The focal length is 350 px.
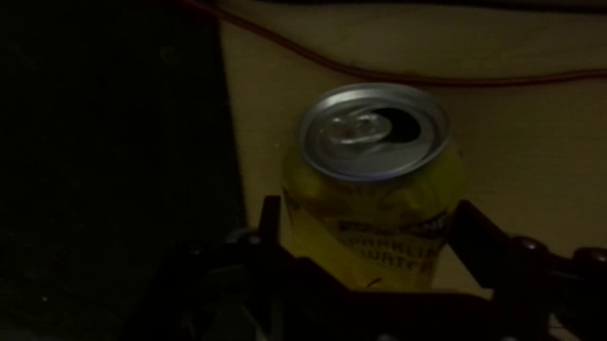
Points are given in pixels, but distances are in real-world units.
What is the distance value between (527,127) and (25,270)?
363 mm

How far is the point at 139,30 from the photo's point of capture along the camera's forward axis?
5.19 inches

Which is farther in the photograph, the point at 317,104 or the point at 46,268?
the point at 46,268

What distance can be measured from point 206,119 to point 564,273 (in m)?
0.148

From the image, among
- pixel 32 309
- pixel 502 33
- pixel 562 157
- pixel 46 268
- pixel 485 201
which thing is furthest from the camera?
pixel 32 309

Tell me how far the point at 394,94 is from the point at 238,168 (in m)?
0.088

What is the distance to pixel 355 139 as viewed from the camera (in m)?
0.138

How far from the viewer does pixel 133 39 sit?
0.441 ft

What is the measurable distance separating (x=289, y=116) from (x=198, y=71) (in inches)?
1.66

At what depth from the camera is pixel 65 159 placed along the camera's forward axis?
0.185m

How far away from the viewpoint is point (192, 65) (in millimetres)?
141

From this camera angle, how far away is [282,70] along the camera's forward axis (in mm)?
141

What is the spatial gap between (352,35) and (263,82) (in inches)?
1.60

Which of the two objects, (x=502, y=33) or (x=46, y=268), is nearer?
(x=502, y=33)

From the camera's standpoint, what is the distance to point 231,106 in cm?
15.4

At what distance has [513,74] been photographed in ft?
0.448

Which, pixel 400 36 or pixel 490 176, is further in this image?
pixel 490 176

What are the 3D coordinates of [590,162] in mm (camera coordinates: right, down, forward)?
(139, -5, 168)

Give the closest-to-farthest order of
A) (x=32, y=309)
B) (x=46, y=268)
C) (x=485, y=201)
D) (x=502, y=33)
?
(x=502, y=33), (x=485, y=201), (x=46, y=268), (x=32, y=309)

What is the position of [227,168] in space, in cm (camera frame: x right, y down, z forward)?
(-4.0, -0.2, 18.2)

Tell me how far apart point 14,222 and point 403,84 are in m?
0.260

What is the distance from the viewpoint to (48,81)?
0.151m

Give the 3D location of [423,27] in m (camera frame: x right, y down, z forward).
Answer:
(0.043, -0.052, 0.125)
